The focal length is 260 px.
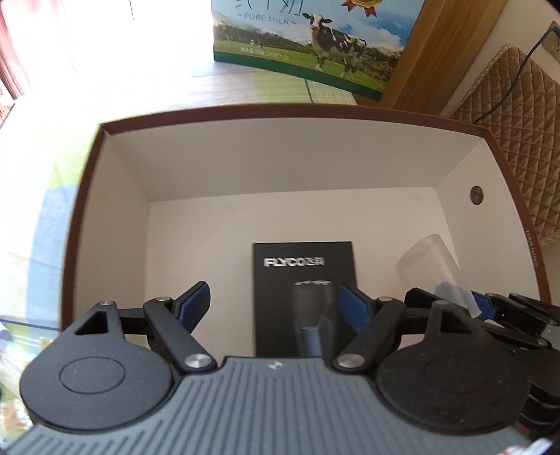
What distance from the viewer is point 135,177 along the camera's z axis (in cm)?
20.6

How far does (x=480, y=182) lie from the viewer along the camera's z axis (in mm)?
209

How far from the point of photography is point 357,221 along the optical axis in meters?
0.26

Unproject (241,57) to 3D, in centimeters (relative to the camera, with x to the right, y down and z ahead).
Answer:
(-5.2, -25.8, 34.6)

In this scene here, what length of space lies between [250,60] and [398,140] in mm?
275

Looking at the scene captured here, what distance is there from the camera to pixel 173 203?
251 mm

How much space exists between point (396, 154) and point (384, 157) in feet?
0.04

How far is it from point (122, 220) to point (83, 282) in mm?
74

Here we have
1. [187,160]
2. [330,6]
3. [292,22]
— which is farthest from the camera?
[292,22]

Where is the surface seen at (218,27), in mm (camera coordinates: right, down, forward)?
(-83, -289, 300)

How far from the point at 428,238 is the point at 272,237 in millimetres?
141

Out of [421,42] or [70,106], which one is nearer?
[70,106]

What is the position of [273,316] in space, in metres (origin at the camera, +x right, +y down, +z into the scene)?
(-0.001, 0.065, 0.176)

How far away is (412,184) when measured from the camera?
277mm

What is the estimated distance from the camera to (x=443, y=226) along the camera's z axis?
0.881 feet

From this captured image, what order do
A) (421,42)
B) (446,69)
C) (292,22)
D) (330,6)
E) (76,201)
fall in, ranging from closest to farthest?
(76,201), (330,6), (292,22), (421,42), (446,69)

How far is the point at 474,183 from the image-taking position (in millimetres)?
218

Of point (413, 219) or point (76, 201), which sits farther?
point (413, 219)

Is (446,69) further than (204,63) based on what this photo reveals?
Yes

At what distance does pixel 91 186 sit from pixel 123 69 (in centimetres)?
36.3

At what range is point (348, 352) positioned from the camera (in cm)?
6.5

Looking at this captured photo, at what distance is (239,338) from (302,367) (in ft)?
0.54

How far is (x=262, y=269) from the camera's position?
0.620 feet
